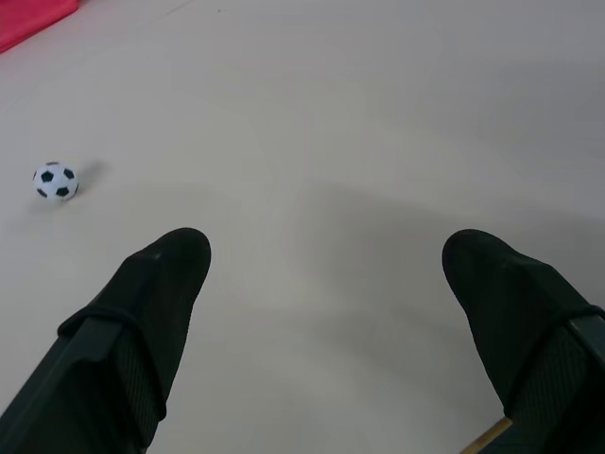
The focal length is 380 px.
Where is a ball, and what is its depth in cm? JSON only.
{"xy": [56, 181], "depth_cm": 22.7}
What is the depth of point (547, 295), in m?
0.066
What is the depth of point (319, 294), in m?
0.138
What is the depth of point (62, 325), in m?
0.063
